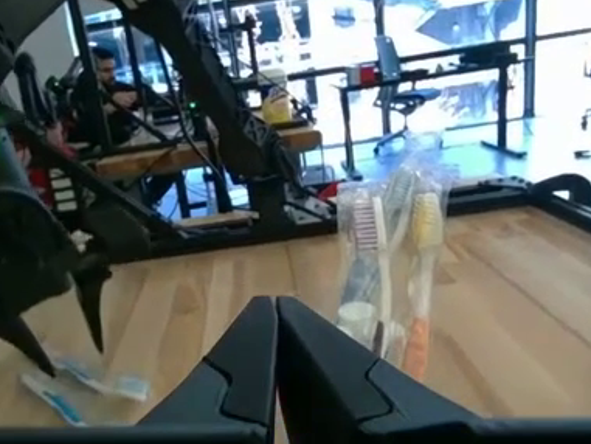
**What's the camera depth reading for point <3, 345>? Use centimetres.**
Roughly 50.0 centimetres

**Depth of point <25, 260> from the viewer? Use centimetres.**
Roughly 32.9 centimetres

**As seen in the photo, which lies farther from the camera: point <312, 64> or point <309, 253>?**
Point <312, 64>

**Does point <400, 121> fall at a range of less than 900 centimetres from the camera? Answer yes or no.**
Yes

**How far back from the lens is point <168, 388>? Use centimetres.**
Roughly 40.8 centimetres

